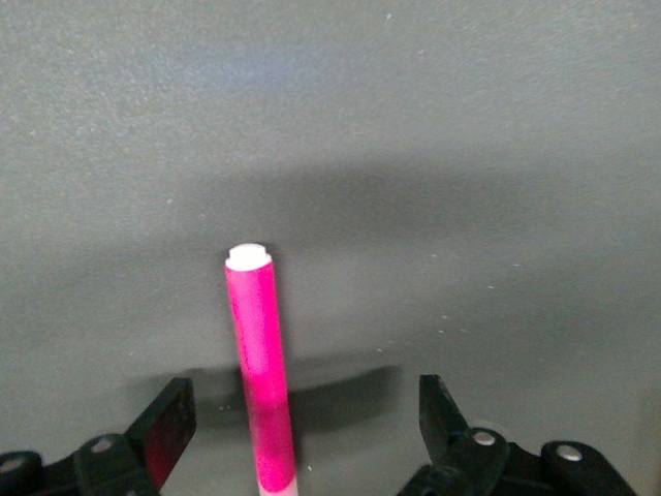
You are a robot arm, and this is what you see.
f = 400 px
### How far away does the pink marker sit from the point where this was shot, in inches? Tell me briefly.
Around 5.3 inches.

